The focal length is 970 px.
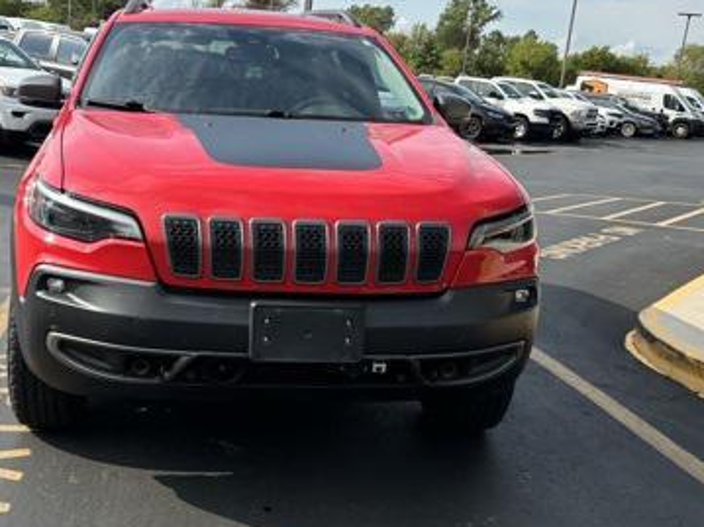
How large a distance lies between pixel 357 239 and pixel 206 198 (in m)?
0.53

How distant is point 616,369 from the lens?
5900mm

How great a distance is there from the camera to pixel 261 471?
385 centimetres

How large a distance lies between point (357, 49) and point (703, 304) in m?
3.71

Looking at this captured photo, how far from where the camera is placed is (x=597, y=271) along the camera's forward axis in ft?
30.0

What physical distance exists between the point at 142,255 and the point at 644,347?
409cm

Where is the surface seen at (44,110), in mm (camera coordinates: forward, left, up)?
(13973, 4549, 2269)

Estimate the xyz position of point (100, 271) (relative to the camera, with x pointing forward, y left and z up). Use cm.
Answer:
(322, 85, -3)

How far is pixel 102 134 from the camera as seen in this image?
3.77 m

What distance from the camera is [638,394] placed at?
5.44 metres

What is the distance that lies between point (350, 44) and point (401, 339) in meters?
2.36

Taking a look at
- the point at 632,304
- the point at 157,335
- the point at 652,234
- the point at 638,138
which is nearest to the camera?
the point at 157,335

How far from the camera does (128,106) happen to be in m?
4.30

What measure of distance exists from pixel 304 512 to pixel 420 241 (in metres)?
1.08

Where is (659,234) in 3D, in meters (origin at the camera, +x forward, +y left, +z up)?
(12.29, -3.73, 0.36)

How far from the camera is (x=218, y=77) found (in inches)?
183

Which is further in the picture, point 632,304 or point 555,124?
point 555,124

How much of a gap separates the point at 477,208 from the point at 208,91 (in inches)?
62.8

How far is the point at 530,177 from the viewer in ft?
61.2

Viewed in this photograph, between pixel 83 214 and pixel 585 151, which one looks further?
pixel 585 151

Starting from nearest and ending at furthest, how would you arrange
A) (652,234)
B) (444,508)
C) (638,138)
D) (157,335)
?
1. (157,335)
2. (444,508)
3. (652,234)
4. (638,138)

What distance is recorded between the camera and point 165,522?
3.37 metres

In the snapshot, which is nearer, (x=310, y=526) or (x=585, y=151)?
(x=310, y=526)
